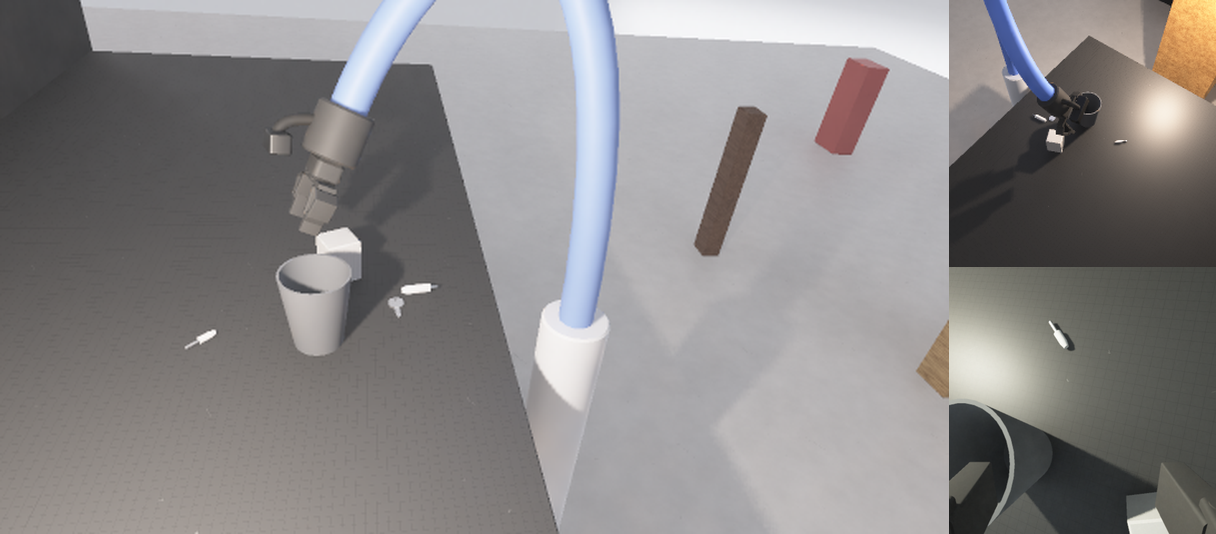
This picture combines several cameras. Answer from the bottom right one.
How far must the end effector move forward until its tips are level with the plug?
Close to 6.4 inches.
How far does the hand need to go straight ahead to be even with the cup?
About 3.6 inches along the axis.
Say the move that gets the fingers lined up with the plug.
Move 0.7 inches left and 2.5 inches up to align with the plug.
